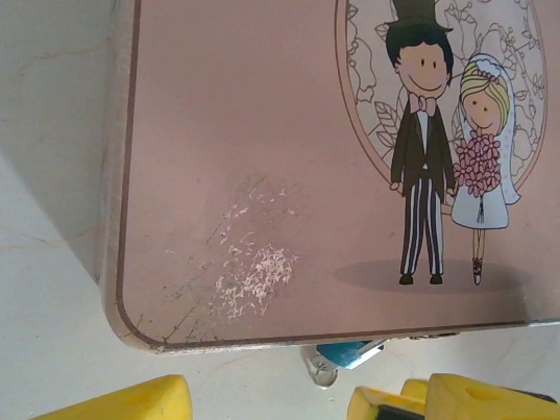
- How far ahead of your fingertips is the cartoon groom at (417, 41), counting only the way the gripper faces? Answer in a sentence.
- In the pointing direction, the distance still to close between the jaws and the cartoon groom at (417, 41) is 9.3 cm.
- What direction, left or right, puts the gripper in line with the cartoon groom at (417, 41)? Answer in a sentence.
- In this image, the cartoon groom at (417, 41) sits on the gripper's right.
